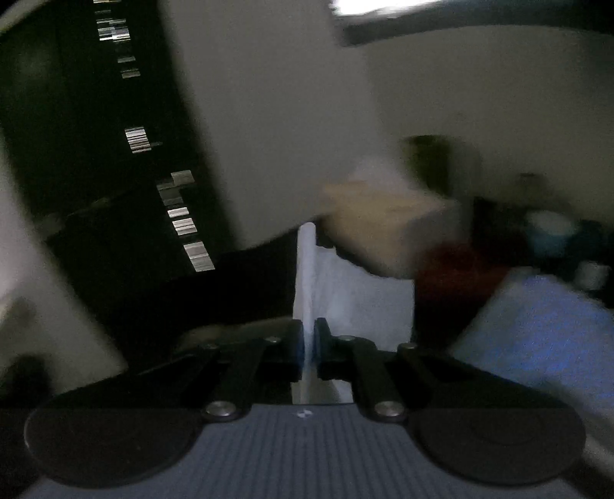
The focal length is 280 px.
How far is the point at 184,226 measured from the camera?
1105 millimetres

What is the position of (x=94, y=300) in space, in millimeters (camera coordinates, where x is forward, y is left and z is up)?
(985, 889, -193)

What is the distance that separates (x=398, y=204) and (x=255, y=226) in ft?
2.848

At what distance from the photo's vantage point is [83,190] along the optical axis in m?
0.835

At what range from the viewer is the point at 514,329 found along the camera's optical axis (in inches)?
7.34

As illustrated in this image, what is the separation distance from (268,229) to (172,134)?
1.720ft

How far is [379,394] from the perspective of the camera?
2.34 inches

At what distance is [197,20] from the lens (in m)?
0.674

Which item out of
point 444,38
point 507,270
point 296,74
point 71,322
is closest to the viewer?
point 507,270

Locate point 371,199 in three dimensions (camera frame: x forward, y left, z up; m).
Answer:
(0.314, -0.075, 0.062)

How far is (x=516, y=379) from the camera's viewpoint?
0.156m

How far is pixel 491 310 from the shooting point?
0.692 feet

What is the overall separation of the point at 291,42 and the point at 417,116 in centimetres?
35.3

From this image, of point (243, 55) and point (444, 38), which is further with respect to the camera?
point (243, 55)

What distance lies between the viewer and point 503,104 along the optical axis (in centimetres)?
30.6

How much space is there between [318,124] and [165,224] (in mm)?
743

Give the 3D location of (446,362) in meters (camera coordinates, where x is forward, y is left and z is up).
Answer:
(0.072, -0.041, -0.031)

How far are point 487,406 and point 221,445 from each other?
0.189 ft

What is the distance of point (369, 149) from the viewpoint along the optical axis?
581 mm

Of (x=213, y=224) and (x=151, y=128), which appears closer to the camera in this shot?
(x=151, y=128)

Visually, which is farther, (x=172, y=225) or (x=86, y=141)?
(x=172, y=225)

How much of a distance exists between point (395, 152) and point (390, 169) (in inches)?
9.88

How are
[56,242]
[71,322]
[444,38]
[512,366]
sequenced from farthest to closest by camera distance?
[71,322], [56,242], [444,38], [512,366]
